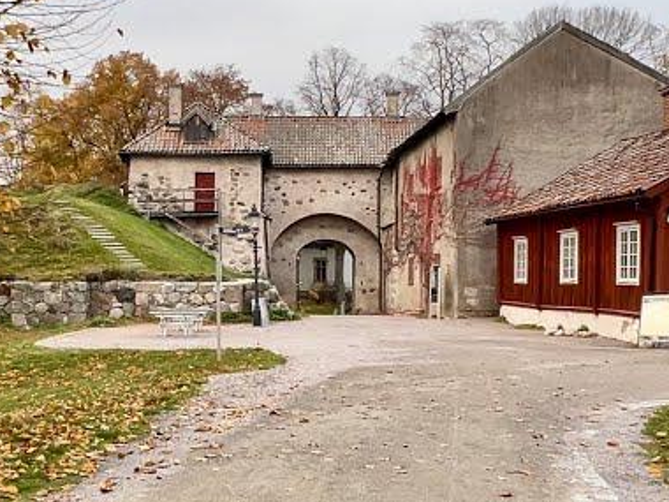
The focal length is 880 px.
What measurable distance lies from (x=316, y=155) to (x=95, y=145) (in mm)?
12042

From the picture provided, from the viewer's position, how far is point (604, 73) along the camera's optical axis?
27945mm

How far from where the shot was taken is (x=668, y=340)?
18582 mm

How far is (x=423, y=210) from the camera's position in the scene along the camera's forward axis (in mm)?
33001

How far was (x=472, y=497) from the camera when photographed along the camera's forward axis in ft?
22.2

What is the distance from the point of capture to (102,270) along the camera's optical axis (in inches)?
931

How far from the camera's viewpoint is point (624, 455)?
851 centimetres

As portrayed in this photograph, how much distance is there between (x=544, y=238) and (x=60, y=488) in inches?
774

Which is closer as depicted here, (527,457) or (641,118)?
(527,457)

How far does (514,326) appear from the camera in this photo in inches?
998

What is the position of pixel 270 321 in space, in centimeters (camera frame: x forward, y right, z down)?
(2460, -180, 197)

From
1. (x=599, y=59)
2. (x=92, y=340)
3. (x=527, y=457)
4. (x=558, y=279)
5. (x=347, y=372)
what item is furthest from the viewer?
(x=599, y=59)

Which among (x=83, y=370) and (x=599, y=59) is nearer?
(x=83, y=370)

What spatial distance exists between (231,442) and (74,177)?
119ft

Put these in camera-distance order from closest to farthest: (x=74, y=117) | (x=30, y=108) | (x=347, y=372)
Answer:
(x=30, y=108) < (x=347, y=372) < (x=74, y=117)

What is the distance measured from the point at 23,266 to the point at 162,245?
7.39 meters

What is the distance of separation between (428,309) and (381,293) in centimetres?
987

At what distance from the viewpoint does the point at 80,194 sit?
121ft

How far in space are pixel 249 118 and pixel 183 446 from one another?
120 feet

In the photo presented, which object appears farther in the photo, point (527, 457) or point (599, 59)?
point (599, 59)

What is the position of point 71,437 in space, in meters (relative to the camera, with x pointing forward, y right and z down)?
(8.92, -2.72, 1.93)

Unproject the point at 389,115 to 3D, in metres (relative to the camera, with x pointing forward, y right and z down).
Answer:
(46.96, 2.88, -7.13)

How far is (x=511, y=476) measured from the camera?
7544 millimetres
